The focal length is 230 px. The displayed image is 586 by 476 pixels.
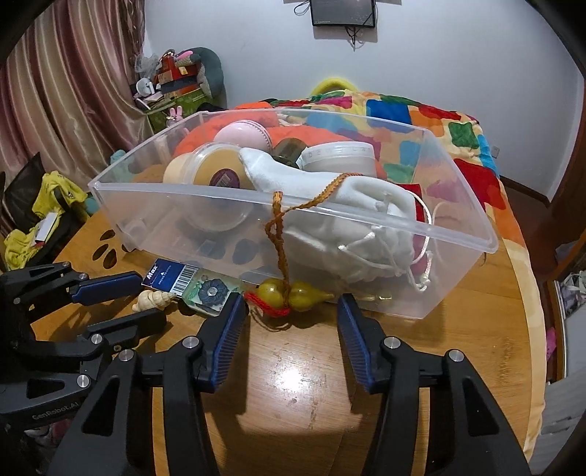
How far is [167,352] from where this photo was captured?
0.218 ft

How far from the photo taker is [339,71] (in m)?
1.177

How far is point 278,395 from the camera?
3.86 inches

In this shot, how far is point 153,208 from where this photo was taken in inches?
4.39

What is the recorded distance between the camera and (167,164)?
0.199 metres

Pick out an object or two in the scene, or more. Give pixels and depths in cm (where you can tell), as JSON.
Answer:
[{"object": "pink ball", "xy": [243, 134], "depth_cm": 19.9}, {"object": "patchwork quilt", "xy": [457, 139], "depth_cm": 45.3}, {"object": "clear plastic bin", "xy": [366, 220]}, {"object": "white drawstring bag", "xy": [360, 193], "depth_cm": 8.8}, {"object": "yellow gourd charm", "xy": [293, 293], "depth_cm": 11.4}]

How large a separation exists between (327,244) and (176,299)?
109 mm

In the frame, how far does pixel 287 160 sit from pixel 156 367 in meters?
0.177

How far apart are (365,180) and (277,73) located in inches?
67.27

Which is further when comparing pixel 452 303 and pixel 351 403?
pixel 452 303

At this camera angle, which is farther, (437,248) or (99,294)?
(99,294)

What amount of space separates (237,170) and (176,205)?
0.068m

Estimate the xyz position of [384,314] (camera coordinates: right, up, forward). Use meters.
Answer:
(0.057, -0.043, 0.122)

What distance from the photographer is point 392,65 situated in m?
1.011

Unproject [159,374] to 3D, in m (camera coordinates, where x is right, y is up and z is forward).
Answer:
(-0.045, -0.046, 0.060)

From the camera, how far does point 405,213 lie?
97 millimetres

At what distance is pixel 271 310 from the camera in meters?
0.115

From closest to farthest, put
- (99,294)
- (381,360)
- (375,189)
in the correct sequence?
(381,360) → (375,189) → (99,294)
